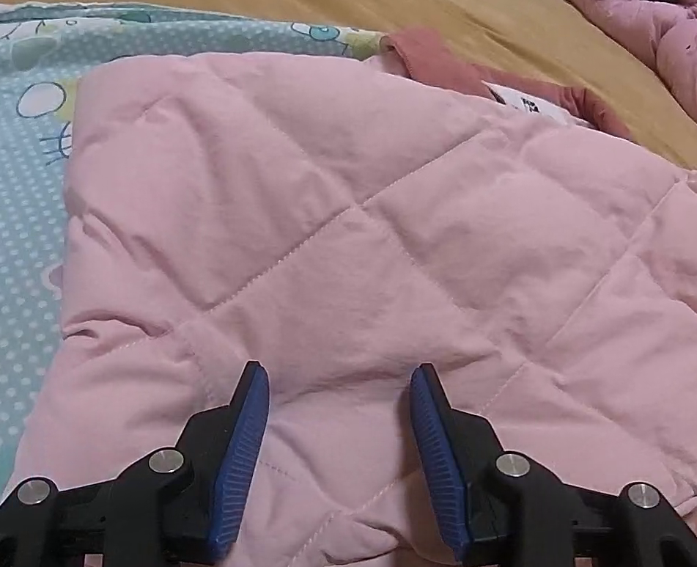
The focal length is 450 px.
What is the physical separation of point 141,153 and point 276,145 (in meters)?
0.043

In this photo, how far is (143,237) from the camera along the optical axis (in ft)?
0.372

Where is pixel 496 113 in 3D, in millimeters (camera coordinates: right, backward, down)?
(63, -174, -71)

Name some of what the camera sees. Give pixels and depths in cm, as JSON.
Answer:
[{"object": "pink quilted jacket", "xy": [409, 243], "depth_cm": 13.0}]

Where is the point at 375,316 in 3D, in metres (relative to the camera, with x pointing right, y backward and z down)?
(0.007, -0.119, 0.009)

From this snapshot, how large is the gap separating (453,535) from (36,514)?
0.237 feet

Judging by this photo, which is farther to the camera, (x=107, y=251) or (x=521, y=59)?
(x=521, y=59)

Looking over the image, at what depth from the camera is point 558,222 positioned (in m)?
0.146

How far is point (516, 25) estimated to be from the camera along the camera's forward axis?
576 mm

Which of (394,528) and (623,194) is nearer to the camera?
(394,528)

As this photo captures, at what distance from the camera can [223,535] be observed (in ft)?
0.221

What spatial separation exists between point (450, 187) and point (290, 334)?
0.071 metres

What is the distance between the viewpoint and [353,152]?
139 mm

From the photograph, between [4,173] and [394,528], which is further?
[4,173]

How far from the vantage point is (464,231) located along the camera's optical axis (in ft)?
0.440

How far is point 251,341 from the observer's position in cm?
11.3

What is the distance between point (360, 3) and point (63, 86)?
308 mm

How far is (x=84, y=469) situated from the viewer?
81 mm
